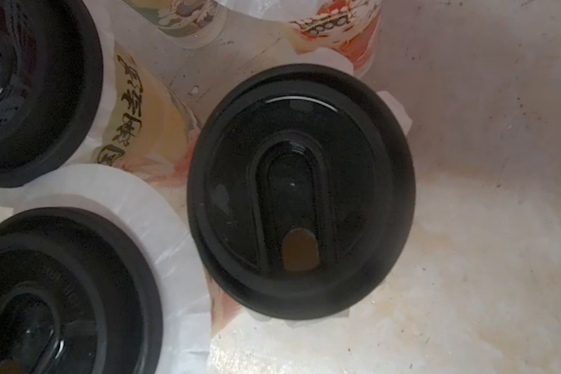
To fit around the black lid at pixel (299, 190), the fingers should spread 8.2 cm.
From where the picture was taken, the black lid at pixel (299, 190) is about 15.1 cm away.
